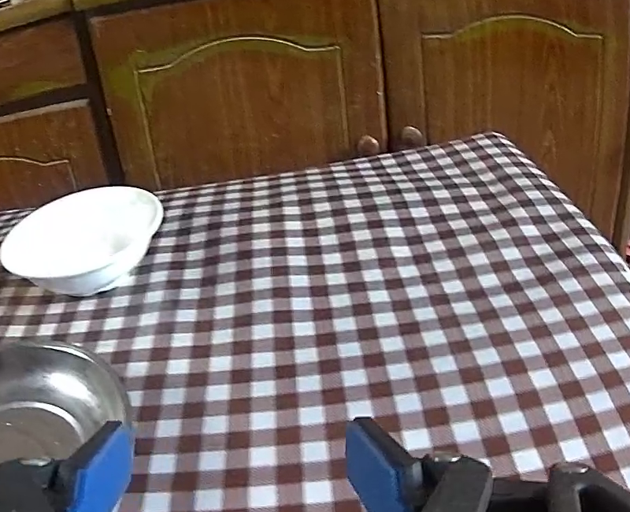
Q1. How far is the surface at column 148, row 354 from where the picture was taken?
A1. Estimated at 42.4 centimeters.

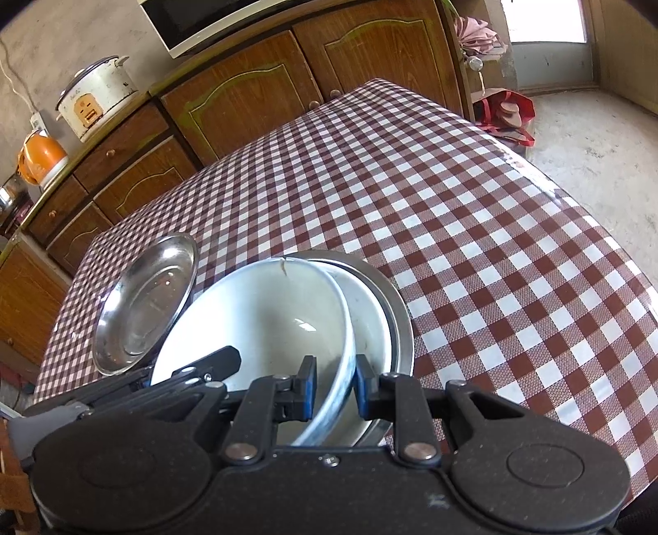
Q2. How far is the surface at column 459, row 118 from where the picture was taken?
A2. Estimated at 36.5 centimeters.

